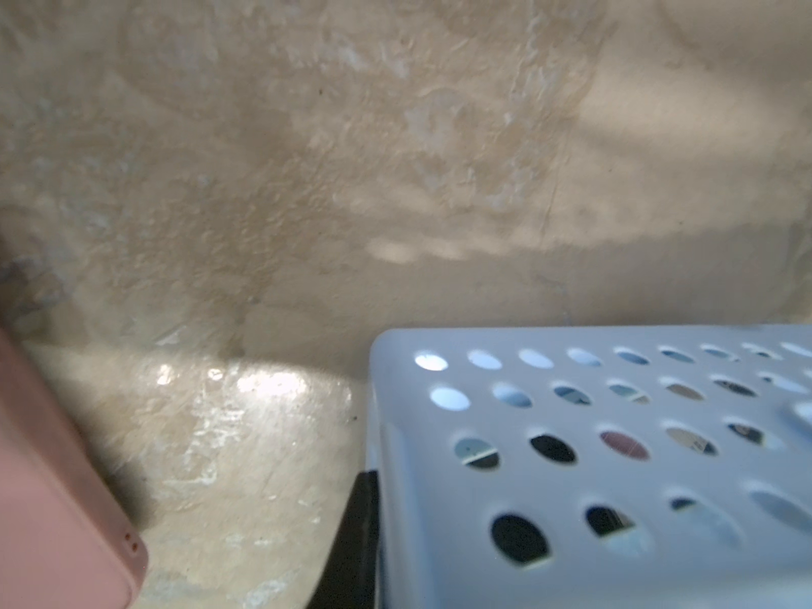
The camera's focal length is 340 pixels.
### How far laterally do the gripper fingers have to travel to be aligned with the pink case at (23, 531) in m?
0.089 metres to the left

